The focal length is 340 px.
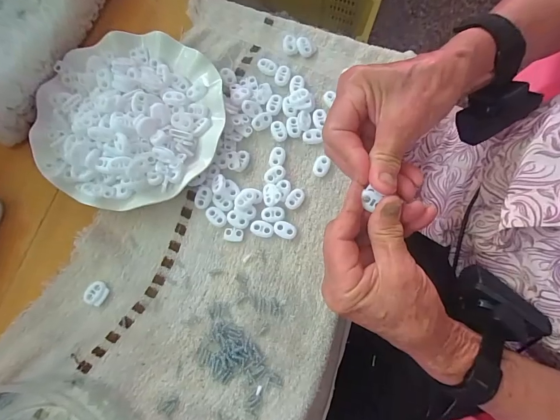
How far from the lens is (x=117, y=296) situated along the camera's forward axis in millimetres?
318

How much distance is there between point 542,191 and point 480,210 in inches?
2.75

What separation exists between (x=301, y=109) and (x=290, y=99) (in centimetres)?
1.5

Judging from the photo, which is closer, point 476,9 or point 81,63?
point 81,63

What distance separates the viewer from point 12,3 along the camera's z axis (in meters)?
0.370

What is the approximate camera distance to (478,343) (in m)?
0.261

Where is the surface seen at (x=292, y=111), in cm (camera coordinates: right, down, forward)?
(1.3, -10.3, 35.3)

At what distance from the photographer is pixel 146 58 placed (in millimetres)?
353

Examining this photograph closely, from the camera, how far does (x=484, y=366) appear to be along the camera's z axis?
25.3 centimetres

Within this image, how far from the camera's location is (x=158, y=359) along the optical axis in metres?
0.308

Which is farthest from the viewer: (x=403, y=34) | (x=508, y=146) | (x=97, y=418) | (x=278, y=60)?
(x=403, y=34)

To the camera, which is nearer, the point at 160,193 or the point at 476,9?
the point at 160,193

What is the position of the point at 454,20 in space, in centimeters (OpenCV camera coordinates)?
(48.2, -52.4, 93.9)

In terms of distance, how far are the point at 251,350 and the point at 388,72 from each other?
0.844 feet

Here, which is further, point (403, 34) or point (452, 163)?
point (403, 34)

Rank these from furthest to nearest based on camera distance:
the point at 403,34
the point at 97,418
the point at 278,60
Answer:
the point at 403,34 → the point at 278,60 → the point at 97,418

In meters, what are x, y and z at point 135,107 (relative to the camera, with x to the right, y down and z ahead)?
(-0.137, -0.097, 0.322)

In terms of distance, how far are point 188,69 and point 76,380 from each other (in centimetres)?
31.3

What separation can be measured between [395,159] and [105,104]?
0.259 m

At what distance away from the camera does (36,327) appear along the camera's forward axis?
1.030ft

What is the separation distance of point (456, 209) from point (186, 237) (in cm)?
27.8

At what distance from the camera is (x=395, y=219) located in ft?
0.799

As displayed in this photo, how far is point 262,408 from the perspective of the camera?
299 millimetres
